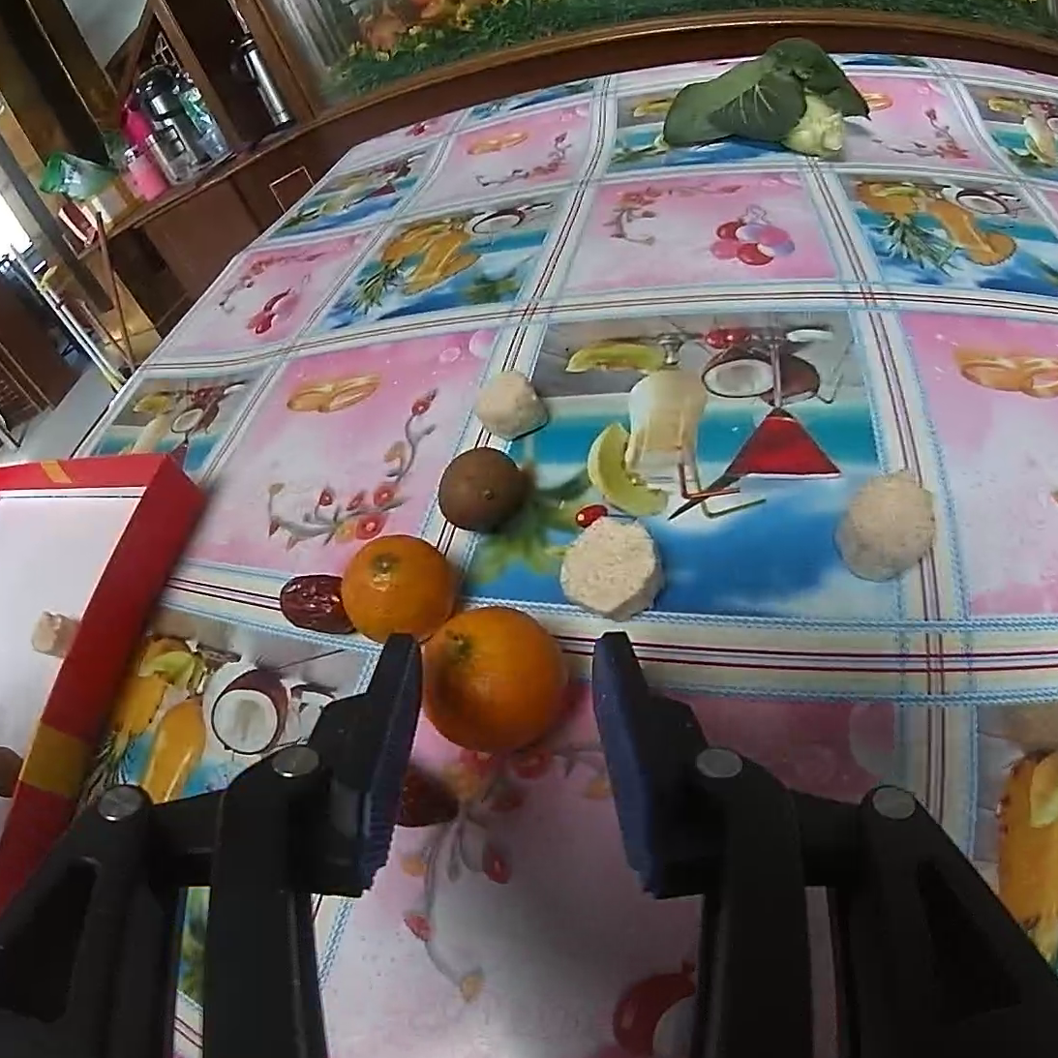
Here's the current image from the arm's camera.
Camera depth of the dark date relative to the leafy green vegetable: closer.
To reach the dark date, the orange at column 495, row 677 would have to move horizontally in the image, toward the left.
Taking the dark date as reference, the brown round fruit at column 480, row 487 appears on the right side in the photo.
The horizontal direction the leafy green vegetable must move in the image to reach the orange at column 495, row 677 is left.
